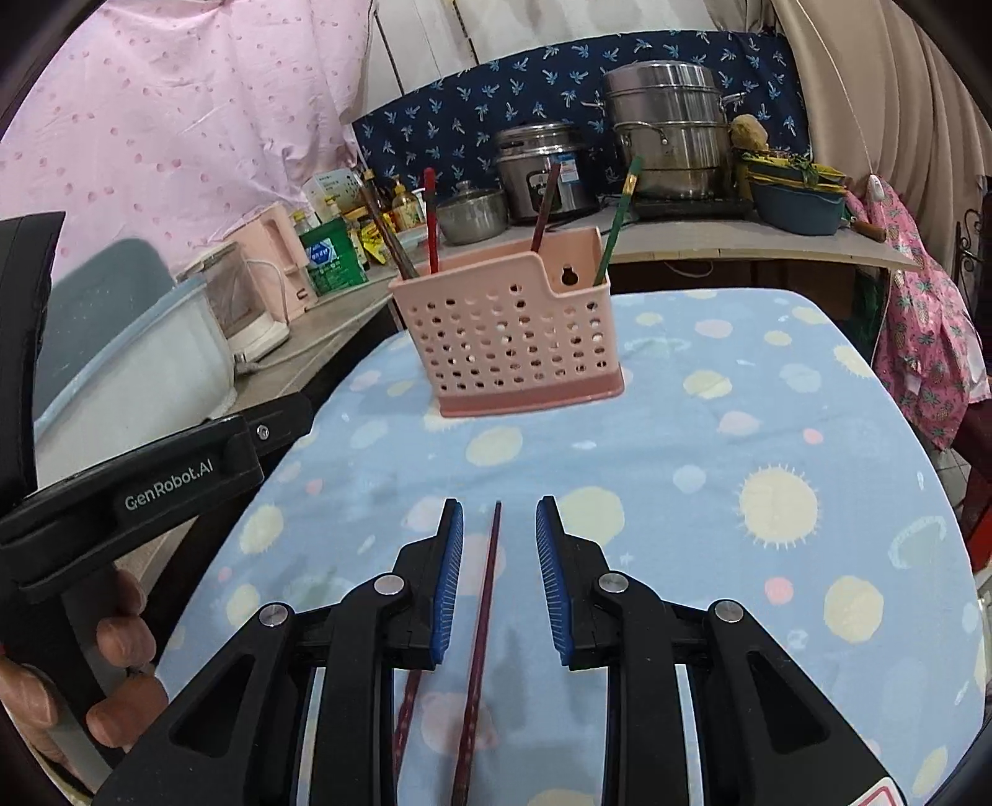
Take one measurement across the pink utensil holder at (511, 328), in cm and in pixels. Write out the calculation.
True size ≈ 15.8 cm
Edges: (492, 246), (522, 411)
Apparent size = √((522 − 492)² + (411 − 246)²) = 168 px
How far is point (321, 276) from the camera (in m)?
0.748
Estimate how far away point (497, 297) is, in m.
0.298
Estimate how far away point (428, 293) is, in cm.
30.6
